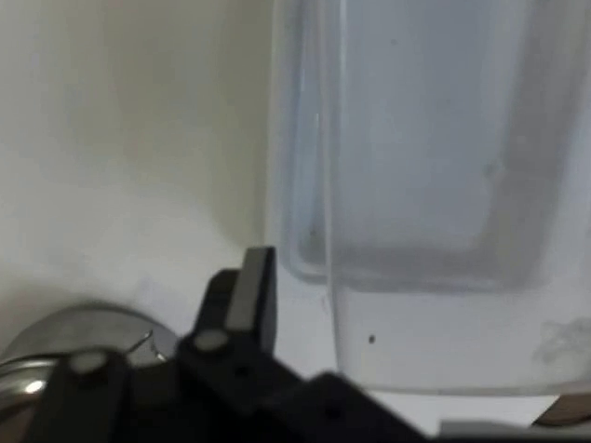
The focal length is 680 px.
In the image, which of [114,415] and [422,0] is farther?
[422,0]

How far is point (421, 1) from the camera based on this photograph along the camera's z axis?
0.21 meters

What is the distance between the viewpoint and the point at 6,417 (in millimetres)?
255

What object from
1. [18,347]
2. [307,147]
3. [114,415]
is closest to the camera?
[114,415]

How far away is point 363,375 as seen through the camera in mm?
255

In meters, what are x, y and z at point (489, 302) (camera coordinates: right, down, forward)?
(0.071, 0.030, 0.249)

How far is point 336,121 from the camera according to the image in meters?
0.23

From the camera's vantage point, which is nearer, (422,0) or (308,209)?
(422,0)

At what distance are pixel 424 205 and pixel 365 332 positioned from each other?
5.3 centimetres

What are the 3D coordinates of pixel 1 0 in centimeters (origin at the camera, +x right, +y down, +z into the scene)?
(-9.4, -7.1, 22.3)

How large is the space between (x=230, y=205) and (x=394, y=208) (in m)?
0.06

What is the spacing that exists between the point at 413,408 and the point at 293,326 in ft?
0.21

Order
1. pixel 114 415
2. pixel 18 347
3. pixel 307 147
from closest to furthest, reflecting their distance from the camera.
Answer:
pixel 114 415, pixel 307 147, pixel 18 347

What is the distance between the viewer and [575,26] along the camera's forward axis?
21.0 centimetres

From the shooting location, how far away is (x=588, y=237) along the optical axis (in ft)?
0.78

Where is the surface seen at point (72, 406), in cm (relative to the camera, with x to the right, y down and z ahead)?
(-3.2, 2.7, 10.2)

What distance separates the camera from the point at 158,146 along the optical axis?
242 millimetres

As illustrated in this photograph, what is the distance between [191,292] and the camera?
0.27 meters

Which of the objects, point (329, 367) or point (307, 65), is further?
point (329, 367)

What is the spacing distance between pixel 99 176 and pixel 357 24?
107mm

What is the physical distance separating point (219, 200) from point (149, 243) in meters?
0.03

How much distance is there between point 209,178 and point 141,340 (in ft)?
0.21

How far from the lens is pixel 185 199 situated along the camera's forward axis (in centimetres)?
25.1
